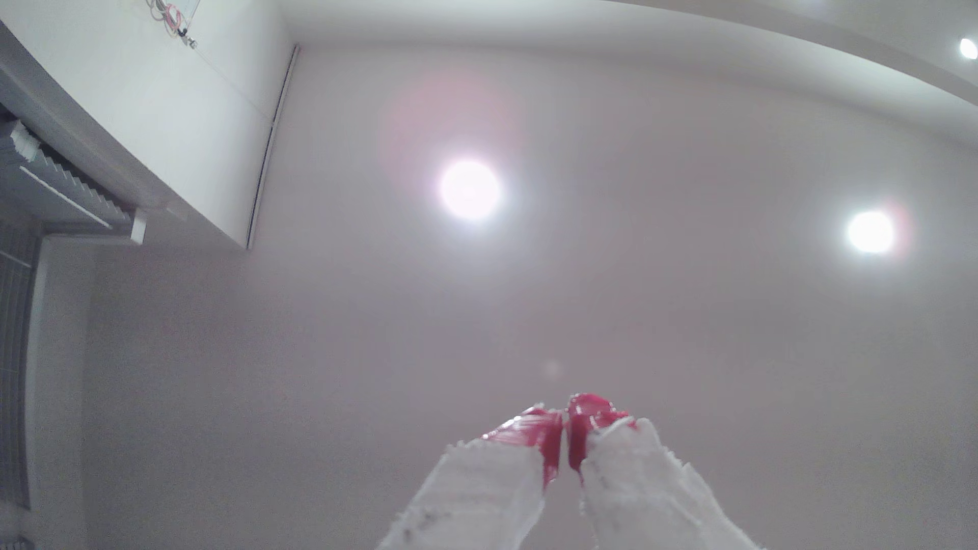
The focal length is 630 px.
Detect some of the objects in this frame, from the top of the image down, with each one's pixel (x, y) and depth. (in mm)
- round ceiling light: [469, 190]; 1594 mm
- round ceiling light: [869, 232]; 1615 mm

